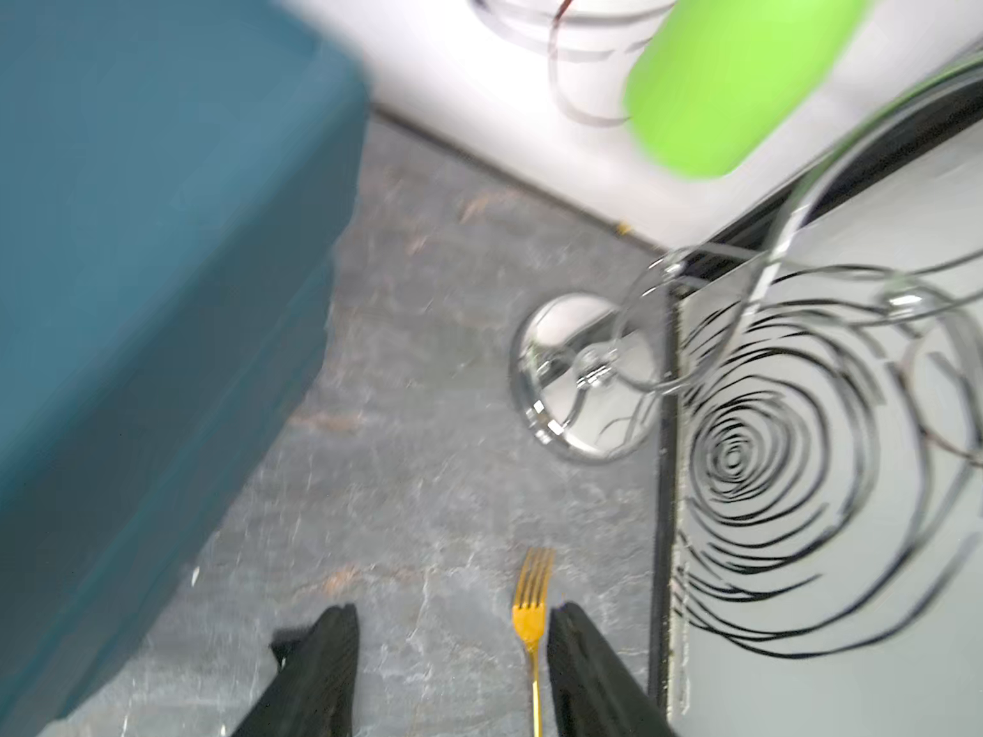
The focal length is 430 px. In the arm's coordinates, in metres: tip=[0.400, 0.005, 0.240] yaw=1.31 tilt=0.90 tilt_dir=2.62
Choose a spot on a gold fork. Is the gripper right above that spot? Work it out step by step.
Gold fork: pixel (533, 598)
Spot straight below the gripper: (356, 589)
Gap right in the image ≈ 0.131 m
Gap up in the image ≈ -0.005 m
Image right, in the arm's axes = (cos(yaw), sin(yaw)) = (cos(1.31), sin(1.31)) = (0.258, 0.966)
Image up, in the arm's axes = (-sin(yaw), cos(yaw)) = (-0.966, 0.258)
Move = gap right · image right + gap up · image up = 0.131 · (0.258, 0.966) + (-0.005) · (-0.966, 0.258) = (0.039, 0.125) m
Goal = tip + move = (0.400, 0.005) + (0.039, 0.125) = (0.439, 0.130) m
Distance to move = √(0.039² + 0.125²) = 0.131 m
Lined up (within 0.02 m)? 0.131 ≥ 0.02, so no
